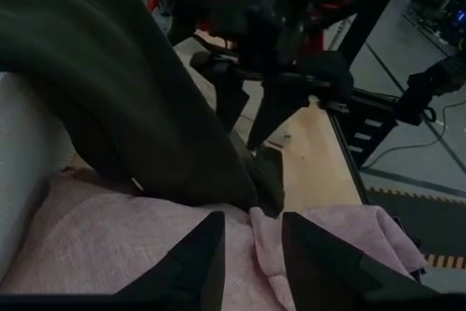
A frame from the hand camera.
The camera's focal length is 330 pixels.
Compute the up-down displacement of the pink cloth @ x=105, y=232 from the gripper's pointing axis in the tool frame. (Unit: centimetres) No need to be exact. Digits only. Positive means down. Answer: +8
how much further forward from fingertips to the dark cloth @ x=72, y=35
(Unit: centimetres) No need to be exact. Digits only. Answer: 14
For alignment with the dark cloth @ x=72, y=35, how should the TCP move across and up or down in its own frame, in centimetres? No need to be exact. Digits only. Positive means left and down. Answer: +11, -7
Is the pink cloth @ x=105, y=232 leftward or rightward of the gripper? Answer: left
